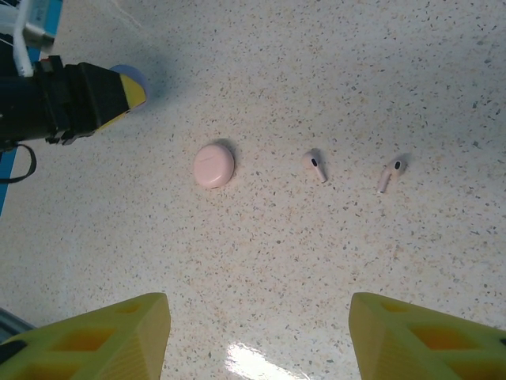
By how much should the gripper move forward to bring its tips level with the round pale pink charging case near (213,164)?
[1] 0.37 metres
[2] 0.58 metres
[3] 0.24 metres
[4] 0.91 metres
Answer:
3
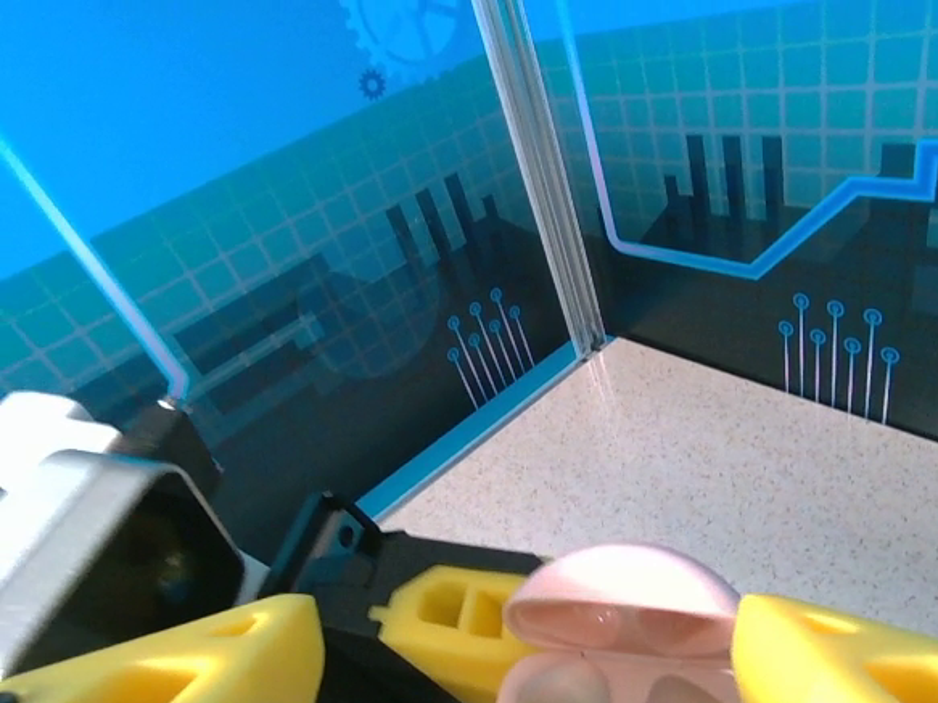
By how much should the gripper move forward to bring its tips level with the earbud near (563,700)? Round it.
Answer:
0.01 metres.
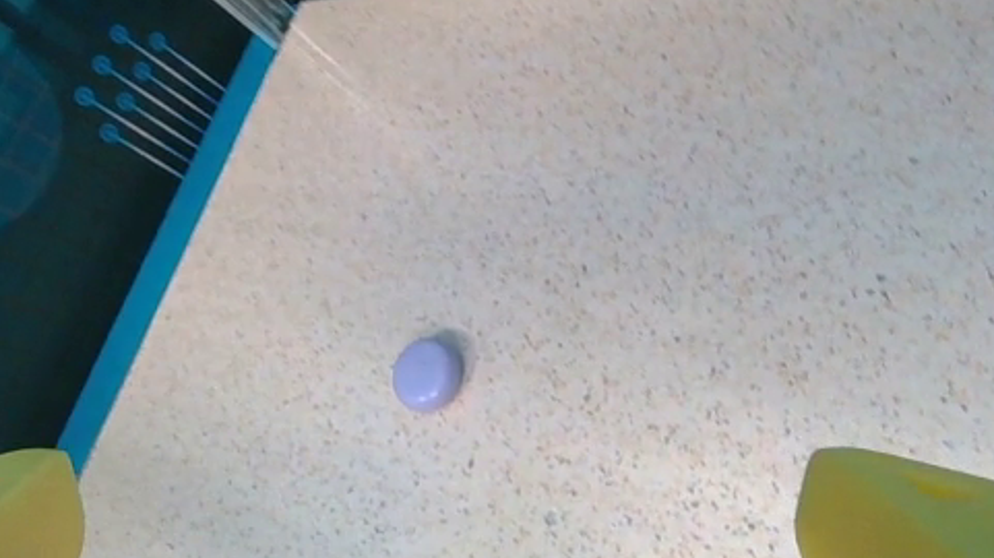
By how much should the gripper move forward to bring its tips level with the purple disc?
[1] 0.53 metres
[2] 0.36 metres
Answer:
2
